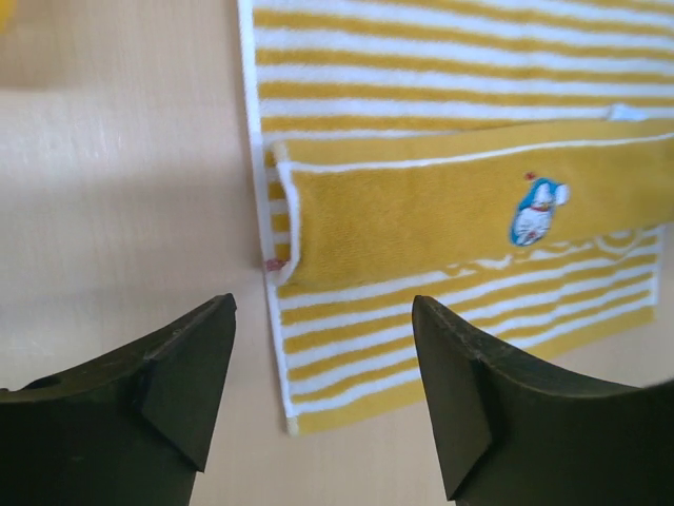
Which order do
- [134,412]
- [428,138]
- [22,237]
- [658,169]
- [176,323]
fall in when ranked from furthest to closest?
[658,169], [428,138], [22,237], [176,323], [134,412]

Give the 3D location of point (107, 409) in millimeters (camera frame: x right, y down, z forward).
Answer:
(-38, 24, 66)

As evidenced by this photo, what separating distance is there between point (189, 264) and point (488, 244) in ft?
0.61

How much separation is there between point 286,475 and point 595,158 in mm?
308

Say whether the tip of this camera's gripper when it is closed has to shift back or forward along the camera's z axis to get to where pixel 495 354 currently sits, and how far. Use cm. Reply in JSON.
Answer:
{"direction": "back", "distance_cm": 6.0}

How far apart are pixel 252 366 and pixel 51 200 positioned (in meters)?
0.13

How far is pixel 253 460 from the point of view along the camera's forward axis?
23.9 centimetres

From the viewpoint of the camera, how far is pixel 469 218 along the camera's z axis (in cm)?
25.8

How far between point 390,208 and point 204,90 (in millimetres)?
114

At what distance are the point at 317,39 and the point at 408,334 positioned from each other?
0.18 metres

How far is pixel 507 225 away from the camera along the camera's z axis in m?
0.27

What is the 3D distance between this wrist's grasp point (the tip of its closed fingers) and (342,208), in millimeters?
86

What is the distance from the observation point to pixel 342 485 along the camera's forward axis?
0.27 m

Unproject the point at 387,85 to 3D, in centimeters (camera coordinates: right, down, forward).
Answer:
(2.7, -9.9, 23.4)

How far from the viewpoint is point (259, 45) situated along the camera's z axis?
0.20m

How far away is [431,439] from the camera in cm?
29.4

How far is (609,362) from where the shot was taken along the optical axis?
1.212 feet

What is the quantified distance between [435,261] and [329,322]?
7.5 cm

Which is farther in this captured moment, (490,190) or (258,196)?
(490,190)

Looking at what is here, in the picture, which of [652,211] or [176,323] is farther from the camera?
[652,211]

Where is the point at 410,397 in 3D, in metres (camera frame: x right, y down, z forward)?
(0.047, 0.093, 0.275)

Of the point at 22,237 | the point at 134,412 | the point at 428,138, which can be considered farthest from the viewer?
the point at 428,138

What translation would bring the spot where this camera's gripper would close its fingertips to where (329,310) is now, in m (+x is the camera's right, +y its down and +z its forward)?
(0.000, 0.014, 0.091)

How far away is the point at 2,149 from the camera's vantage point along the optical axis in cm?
16.9

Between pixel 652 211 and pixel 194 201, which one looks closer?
pixel 194 201

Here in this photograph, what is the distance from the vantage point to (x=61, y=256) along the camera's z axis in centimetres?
18.4

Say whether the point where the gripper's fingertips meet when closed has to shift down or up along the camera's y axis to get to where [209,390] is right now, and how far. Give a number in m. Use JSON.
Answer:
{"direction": "down", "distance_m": 0.021}
